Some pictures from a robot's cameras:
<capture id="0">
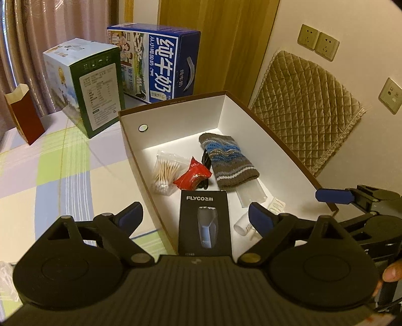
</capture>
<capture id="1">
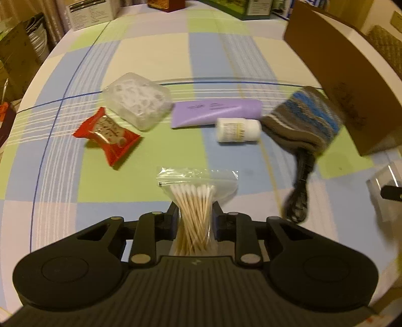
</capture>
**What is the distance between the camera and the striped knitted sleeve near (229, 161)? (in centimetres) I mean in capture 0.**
36.8 centimeters

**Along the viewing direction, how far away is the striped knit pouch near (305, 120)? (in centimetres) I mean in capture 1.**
21.4 centimeters

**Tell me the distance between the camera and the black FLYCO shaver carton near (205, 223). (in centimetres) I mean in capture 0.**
27.2 centimeters

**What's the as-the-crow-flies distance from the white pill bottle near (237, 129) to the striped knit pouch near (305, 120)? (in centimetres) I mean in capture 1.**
10.3 centimeters

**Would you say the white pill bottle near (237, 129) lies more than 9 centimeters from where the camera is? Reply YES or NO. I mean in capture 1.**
YES

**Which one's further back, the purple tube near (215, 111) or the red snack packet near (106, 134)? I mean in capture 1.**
the purple tube

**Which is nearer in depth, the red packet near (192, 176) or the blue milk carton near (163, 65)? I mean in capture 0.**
the red packet

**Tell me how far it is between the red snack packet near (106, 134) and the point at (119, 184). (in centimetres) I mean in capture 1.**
5.5 centimeters

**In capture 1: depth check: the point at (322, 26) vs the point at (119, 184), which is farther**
the point at (322, 26)

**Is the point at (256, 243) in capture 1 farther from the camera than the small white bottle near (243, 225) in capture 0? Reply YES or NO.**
NO

